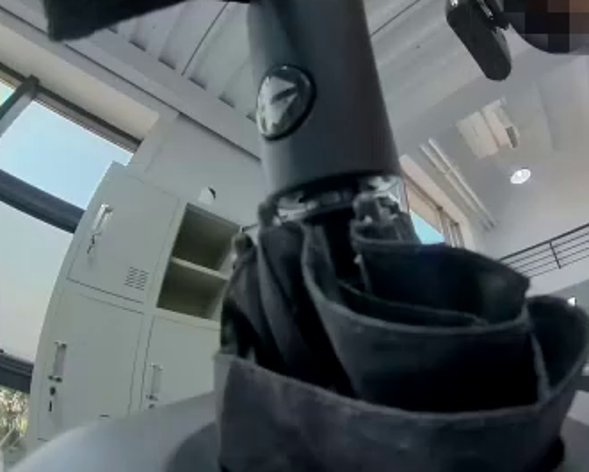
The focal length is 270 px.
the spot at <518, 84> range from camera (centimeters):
123
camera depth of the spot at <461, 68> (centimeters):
137
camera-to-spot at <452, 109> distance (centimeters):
153
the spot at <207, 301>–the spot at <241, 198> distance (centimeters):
80
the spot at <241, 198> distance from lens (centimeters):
190
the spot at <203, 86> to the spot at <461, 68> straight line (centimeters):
176
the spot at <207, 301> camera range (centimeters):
132
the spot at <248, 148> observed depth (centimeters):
198
